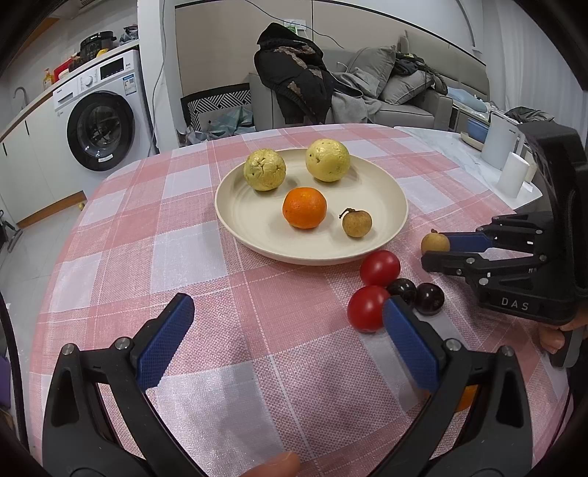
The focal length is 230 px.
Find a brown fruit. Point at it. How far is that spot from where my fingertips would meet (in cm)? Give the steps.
Where the fingertips would meet: at (287, 288), depth ~ 13.1 cm
Brown fruit: at (358, 221), depth ~ 20.5 cm
Forward = object depth - fingertip depth = 20.5 - 13.1 = 7.4 cm
Right of the fingertips ~ 6.7 cm
Down from the fingertips ~ -4.3 cm
Total distance = sqrt(forward**2 + right**2 + down**2) = sqrt(7.4**2 + 6.7**2 + (-4.3)**2) = 10.9 cm
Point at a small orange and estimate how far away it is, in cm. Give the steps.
Position in the image: (305, 204)
Edge pixels: (282, 208), (326, 208)
Span in pixels = 326 - 282 = 44 px
Real span ~ 4.4 cm
Depth = focal length * real span / span in pixels = 230 * 4.4 / 44 = 23.0 cm
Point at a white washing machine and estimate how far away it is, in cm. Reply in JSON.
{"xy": [119, 131], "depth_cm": 97.9}
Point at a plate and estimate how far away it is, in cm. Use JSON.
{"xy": [250, 214], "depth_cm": 25.0}
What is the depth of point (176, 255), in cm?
21.1
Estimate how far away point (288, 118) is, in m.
1.04
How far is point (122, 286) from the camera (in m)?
0.18
